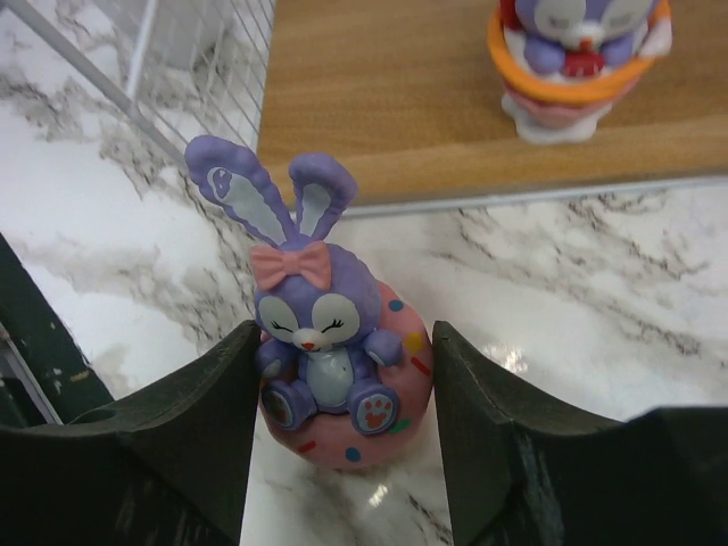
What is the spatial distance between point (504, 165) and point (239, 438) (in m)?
0.137

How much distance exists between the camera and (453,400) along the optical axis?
107 millimetres

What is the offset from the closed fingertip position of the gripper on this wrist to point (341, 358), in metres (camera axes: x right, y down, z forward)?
(-0.001, 0.004, -0.022)

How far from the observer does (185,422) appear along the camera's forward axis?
8.0 cm

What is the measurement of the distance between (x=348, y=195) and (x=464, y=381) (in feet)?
0.163

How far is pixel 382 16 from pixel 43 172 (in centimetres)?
21.1

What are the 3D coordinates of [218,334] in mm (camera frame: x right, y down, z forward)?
(-66, 26, 197)

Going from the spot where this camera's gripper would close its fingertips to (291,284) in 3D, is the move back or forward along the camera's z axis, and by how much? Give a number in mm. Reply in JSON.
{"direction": "back", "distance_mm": 31}

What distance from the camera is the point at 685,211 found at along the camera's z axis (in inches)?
6.57

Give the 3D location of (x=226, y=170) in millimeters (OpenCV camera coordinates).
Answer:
(-32, -24, 102)

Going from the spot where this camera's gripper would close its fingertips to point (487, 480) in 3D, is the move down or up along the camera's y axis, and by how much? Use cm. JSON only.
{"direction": "down", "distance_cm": 1.7}

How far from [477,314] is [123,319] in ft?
0.538

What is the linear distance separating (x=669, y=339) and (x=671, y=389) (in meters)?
0.017

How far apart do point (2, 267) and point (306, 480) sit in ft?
0.707

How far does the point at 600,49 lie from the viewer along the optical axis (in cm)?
12.8

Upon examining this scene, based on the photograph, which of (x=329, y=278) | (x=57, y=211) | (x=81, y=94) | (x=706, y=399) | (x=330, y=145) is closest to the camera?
(x=329, y=278)

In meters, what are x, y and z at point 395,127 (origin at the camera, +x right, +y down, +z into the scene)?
(0.012, -0.064, 0.193)

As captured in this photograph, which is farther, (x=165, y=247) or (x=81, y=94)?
(x=81, y=94)

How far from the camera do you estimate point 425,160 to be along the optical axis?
0.606ft

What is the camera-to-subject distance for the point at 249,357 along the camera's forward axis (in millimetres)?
124

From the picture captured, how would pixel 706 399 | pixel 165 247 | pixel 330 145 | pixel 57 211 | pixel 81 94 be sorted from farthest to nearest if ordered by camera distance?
pixel 81 94, pixel 57 211, pixel 165 247, pixel 330 145, pixel 706 399

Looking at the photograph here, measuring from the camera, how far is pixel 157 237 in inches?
8.75

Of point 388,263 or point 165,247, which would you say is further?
point 165,247

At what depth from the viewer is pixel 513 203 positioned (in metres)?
0.183

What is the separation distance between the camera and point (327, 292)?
0.118 m

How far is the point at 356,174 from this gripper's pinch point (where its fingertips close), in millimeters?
75

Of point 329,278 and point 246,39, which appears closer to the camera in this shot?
point 329,278
